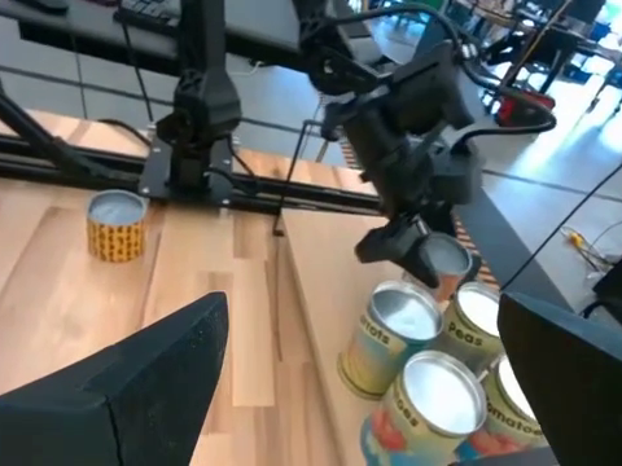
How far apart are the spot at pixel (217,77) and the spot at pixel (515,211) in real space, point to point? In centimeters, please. 271.6 cm
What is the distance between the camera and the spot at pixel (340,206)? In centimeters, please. 70.8 cm
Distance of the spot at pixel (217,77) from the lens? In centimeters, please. 52.0 cm
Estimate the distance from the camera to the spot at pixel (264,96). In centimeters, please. 302.0 cm
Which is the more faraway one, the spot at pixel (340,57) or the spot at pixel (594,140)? the spot at pixel (594,140)
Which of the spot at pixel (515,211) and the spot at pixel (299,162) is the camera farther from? the spot at pixel (515,211)
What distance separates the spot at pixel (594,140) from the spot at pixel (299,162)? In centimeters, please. 505.6 cm
